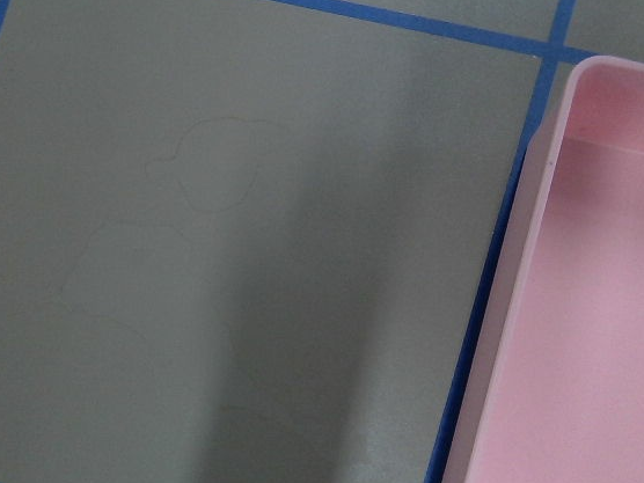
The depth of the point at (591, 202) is 341 mm.
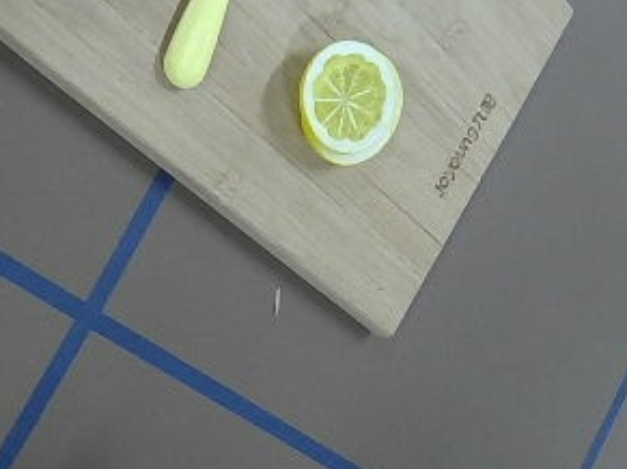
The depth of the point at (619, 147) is 707 mm.
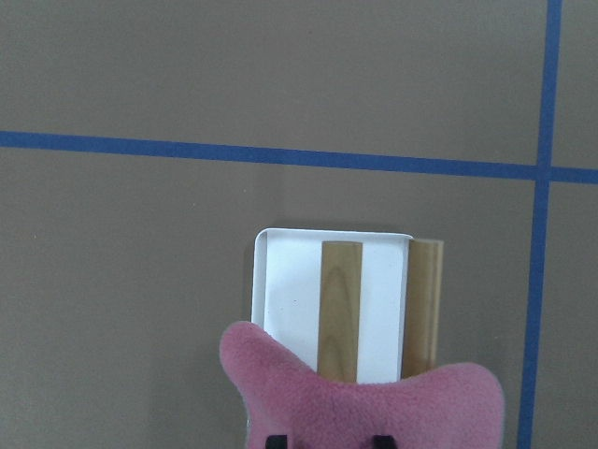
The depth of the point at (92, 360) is 282 mm.
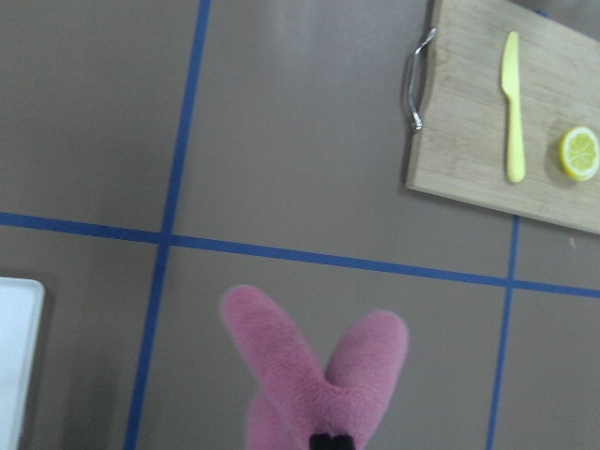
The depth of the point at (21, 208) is 356 mm.
